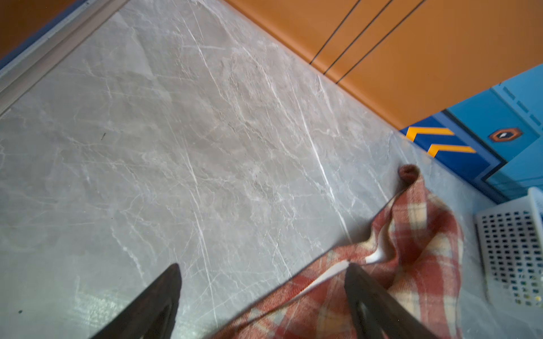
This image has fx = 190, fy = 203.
Compared with the jaws, the cloth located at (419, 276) is off to the right.
The cloth lies ahead of the gripper tips, along the gripper axis, by 10.3 cm.
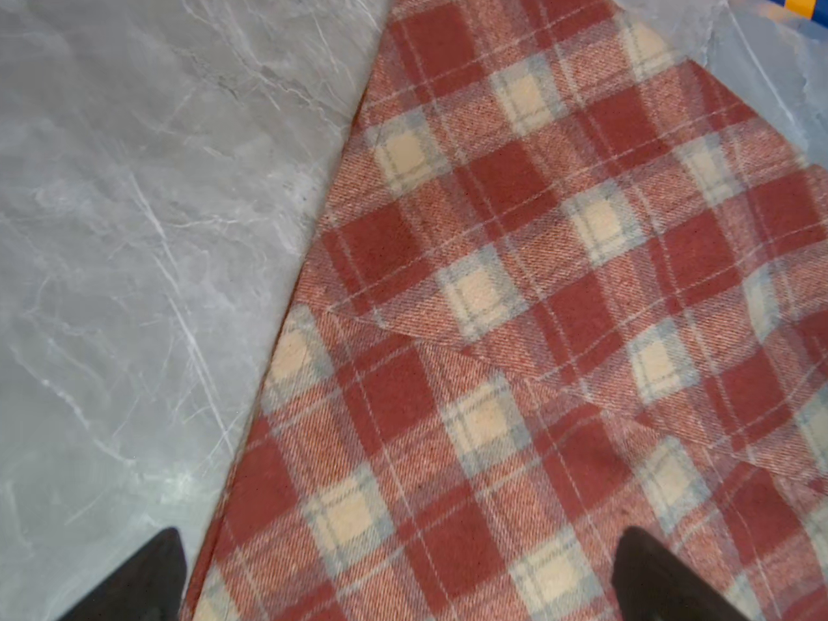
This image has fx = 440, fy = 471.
Compared with the jaws, the cloth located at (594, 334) is off to the right.
The cloth lies ahead of the gripper tips, along the gripper axis, by 18.0 cm.
